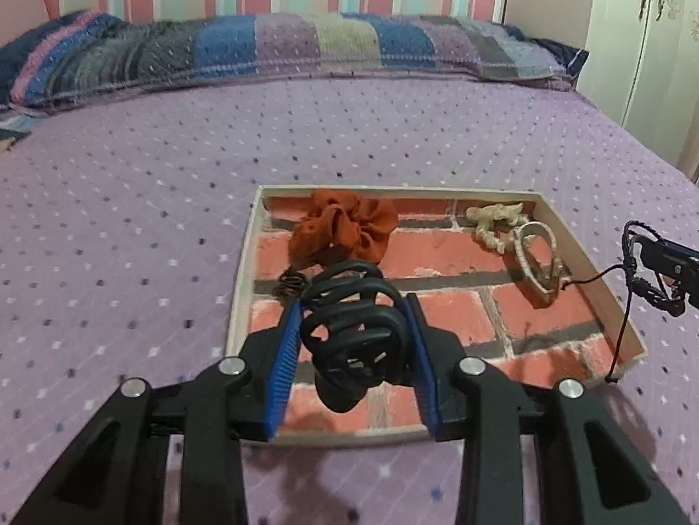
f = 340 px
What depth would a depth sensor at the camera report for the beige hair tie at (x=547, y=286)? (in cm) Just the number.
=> 26.9
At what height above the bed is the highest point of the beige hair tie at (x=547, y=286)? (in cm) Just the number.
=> 3.7
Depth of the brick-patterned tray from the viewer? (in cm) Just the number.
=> 29.0
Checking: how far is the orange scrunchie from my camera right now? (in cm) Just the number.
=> 28.0
